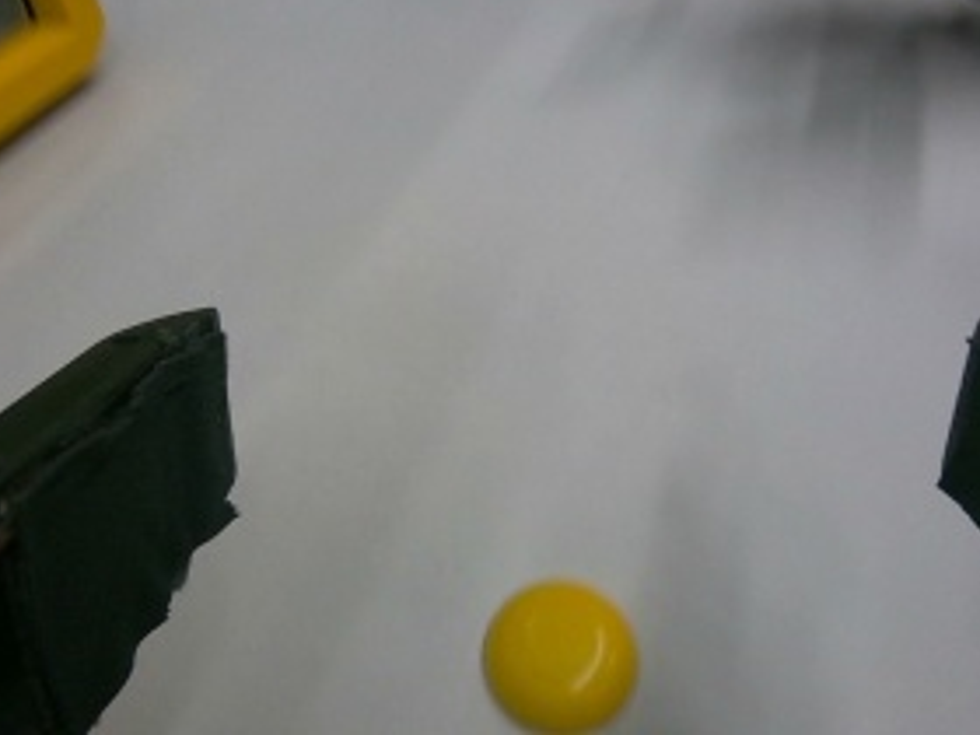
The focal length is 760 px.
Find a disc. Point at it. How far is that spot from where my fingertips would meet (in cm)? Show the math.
Where the fingertips would meet: pixel (582, 366), depth ≈ 11.4 cm
Disc: pixel (558, 652), depth ≈ 14.4 cm
Forward = object depth - fingertip depth = 14.4 - 11.4 = 3.0 cm
Right of the fingertips ≈ -0.2 cm
Down from the fingertips ≈ 5.7 cm
Distance = sqrt(forward^2 + right^2 + down^2) = sqrt(3.0^2 + (-0.2)^2 + 5.7^2) = 6.4 cm
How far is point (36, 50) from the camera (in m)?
0.25
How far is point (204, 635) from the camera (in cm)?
15.1
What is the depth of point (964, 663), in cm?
15.0
